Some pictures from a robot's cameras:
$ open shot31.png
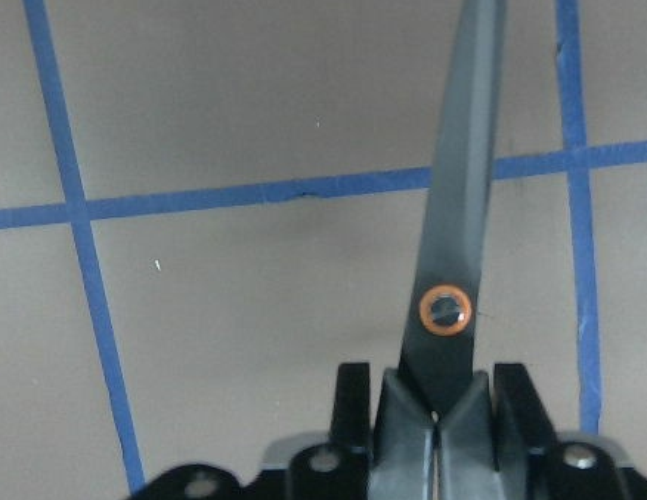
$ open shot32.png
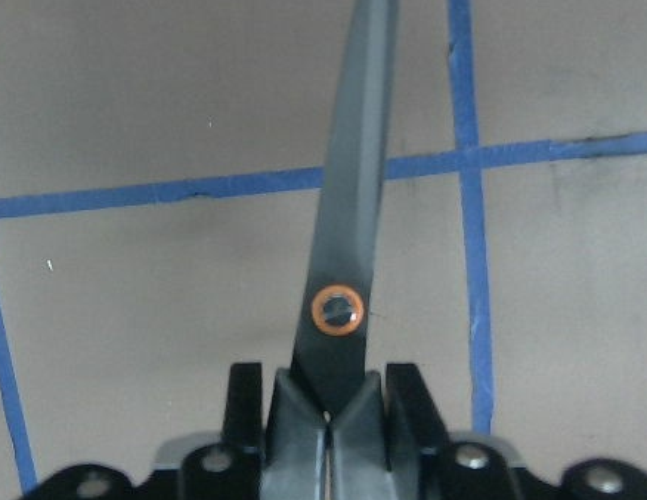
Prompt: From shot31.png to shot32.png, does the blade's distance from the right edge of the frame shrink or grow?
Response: Grow.

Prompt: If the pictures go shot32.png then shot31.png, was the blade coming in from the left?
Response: Yes.

